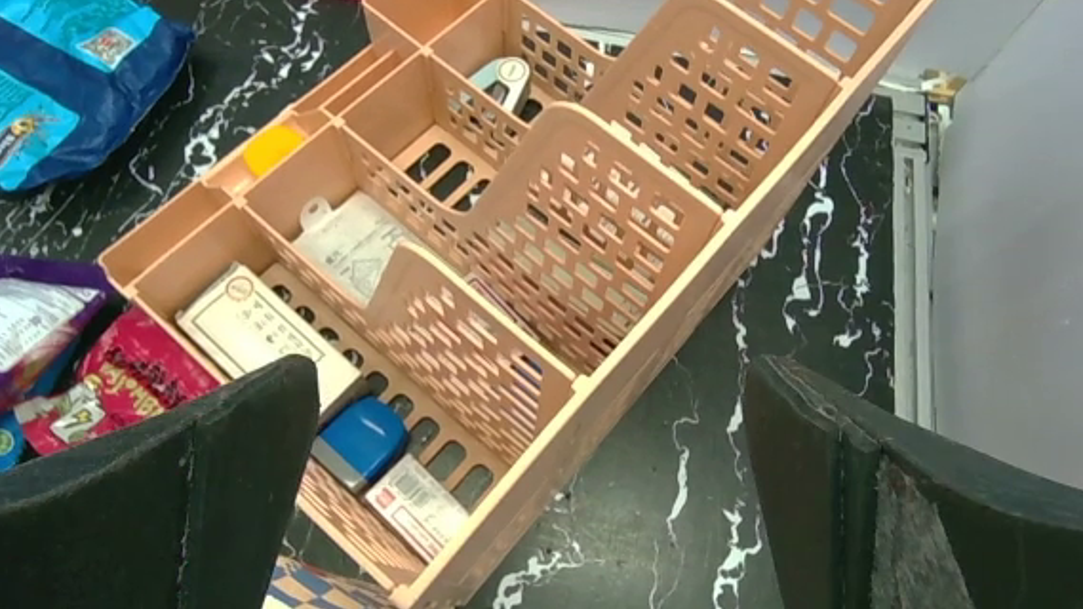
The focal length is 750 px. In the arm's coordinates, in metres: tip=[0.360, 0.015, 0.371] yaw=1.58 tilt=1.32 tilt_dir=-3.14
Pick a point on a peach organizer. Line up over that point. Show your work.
Peach organizer: pixel (581, 229)
Where the gripper would land: (525, 465)
Error right in the picture ≈ 0.024 m
Error up in the picture ≈ 0.124 m
Picture right, in the arm's axes = (cos(yaw), sin(yaw)) = (cos(1.58), sin(1.58)) = (-0.009, 1.000)
Picture up, in the arm's axes = (-sin(yaw), cos(yaw)) = (-1.000, -0.009)
Move = error right * picture right + error up * picture up = 0.024 * (-0.009, 1.000) + 0.124 * (-1.000, -0.009) = (-0.124, 0.023) m
Goal = tip + move = (0.360, 0.015) + (-0.124, 0.023) = (0.236, 0.038) m
Length of the move = sqrt((-0.124)^2 + 0.023^2) = 0.126 m
Lined up before moving (within 0.02 m)? 0.126 >= 0.02, so no
